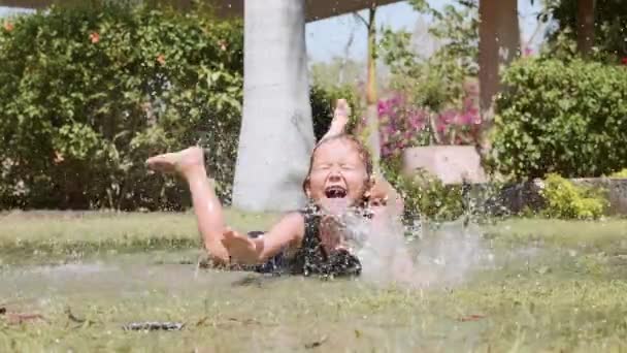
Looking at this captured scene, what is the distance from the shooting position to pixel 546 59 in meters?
12.7

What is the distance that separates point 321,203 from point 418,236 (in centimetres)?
188

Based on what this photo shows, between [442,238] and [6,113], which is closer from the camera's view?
[442,238]

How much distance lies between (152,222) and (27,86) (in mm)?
3074

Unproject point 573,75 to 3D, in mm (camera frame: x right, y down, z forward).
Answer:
(2792, -1078, 12125)

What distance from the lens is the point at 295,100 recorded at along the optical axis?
1183 cm

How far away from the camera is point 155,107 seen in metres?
12.8

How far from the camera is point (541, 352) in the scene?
3.22 metres

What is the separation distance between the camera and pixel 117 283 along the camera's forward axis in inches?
223

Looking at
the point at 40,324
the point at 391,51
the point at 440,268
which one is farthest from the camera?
the point at 391,51

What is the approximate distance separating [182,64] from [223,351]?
378 inches

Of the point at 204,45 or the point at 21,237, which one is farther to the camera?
the point at 204,45

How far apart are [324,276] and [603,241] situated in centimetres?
317

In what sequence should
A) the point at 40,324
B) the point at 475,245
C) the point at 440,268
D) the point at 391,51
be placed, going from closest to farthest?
the point at 40,324 → the point at 440,268 → the point at 475,245 → the point at 391,51

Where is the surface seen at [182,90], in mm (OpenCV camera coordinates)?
(-1487, -974, 12789)

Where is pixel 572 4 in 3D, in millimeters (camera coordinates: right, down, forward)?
(3882, -2570, 16922)

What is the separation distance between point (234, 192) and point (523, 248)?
481 cm

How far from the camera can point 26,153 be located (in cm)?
1256

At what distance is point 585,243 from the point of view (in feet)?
26.2

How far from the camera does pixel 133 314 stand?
420 cm

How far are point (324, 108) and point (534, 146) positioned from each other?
3.17 meters

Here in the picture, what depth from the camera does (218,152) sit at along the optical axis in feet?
43.4

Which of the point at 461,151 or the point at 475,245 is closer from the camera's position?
the point at 475,245
